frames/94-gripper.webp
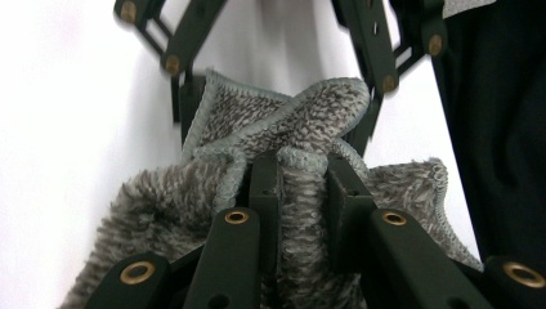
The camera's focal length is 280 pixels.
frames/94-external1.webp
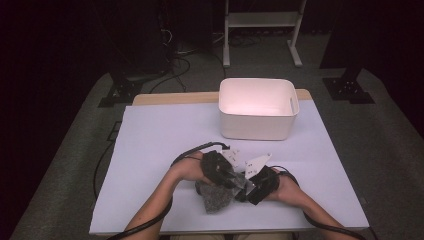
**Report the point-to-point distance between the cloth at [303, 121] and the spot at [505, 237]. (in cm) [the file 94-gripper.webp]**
22.7

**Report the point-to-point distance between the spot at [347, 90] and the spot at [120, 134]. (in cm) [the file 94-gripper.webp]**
12.6

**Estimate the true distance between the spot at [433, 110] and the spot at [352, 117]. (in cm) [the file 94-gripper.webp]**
12.1

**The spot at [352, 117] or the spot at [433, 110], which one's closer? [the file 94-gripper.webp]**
spot at [352, 117]

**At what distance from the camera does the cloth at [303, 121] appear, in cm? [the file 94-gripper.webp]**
8.8

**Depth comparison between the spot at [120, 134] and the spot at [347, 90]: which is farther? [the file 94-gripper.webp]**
spot at [120, 134]

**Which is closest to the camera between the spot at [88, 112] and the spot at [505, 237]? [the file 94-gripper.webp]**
spot at [88, 112]

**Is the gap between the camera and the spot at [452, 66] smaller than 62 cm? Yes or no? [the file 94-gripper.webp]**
yes

